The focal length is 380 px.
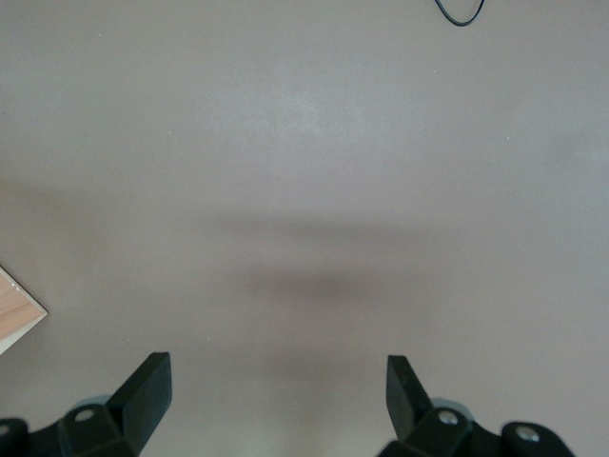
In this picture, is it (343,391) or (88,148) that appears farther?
(343,391)

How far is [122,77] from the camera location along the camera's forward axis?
0.534 metres

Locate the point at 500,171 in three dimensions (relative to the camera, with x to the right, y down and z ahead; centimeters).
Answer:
(28.3, -8.0, 56.4)

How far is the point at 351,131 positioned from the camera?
1.801 ft

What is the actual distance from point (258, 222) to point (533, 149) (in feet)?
1.400

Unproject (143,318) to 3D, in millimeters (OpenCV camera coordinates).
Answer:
(-266, 148, 604)

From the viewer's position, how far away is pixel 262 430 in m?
0.638

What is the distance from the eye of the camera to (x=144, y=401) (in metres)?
0.117

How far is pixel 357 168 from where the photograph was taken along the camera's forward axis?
56.0 cm

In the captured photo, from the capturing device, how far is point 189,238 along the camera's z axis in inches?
22.75

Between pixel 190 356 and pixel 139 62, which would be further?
pixel 190 356

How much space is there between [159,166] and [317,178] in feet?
0.764

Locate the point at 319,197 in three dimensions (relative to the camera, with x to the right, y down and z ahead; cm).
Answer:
(1.3, -4.2, 56.8)

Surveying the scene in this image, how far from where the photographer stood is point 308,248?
0.584 metres

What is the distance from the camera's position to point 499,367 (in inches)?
24.66

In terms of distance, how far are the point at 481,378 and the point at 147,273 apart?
22.37 inches

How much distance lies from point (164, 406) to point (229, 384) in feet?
1.738

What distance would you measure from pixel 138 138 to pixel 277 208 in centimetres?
22.4

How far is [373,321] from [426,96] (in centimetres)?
35.2

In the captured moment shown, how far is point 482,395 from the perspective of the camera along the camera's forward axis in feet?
2.108

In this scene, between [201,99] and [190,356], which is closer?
[201,99]
